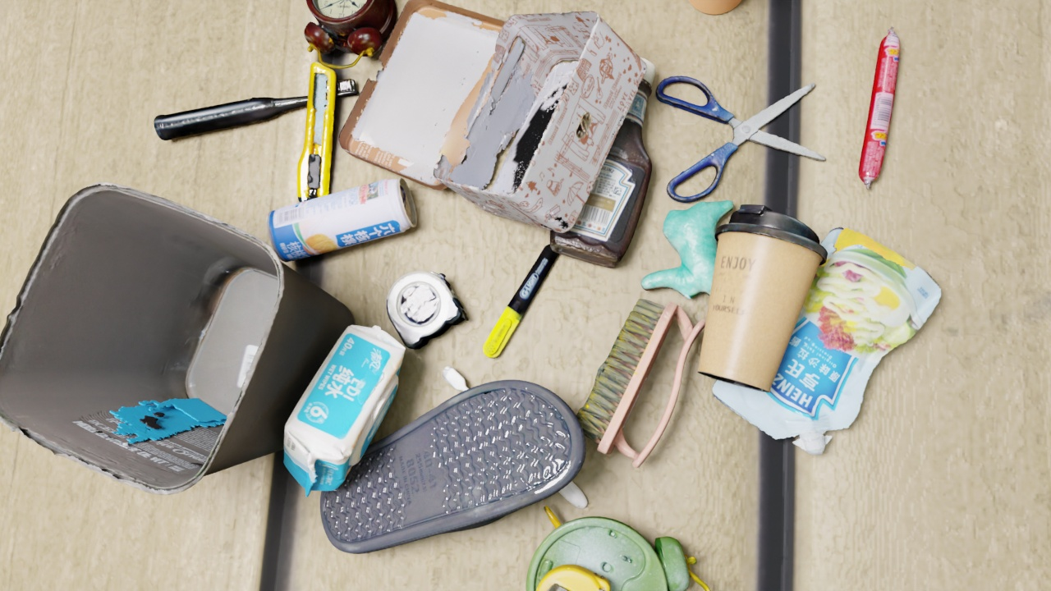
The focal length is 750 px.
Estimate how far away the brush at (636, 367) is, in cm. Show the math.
Edge pixels: (679, 306), (605, 453)
True size across the view ≈ 14.5 cm
Apparent size = sqrt((679 - 605)^2 + (453 - 306)^2) = 165 px
Depth = focal length * true size / apparent size = 750 * 14.5 / 165 = 65.9 cm
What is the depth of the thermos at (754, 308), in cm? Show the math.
Edge pixels: (783, 213), (717, 379)
True size across the view ≈ 14.9 cm
Apparent size = sqrt((783 - 717)^2 + (379 - 213)^2) = 179 px
Depth = focal length * true size / apparent size = 750 * 14.9 / 179 = 62.4 cm
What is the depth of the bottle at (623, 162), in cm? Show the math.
Edge pixels: (654, 65), (557, 252)
True size across the view ≈ 19.7 cm
Apparent size = sqrt((654 - 557)^2 + (252 - 65)^2) = 211 px
Depth = focal length * true size / apparent size = 750 * 19.7 / 211 = 70.0 cm
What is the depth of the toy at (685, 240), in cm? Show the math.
Edge pixels: (715, 201), (688, 298)
True size across the view ≈ 9.2 cm
Apparent size = sqrt((715 - 688)^2 + (298 - 201)^2) = 101 px
Depth = focal length * true size / apparent size = 750 * 9.2 / 101 = 68.3 cm
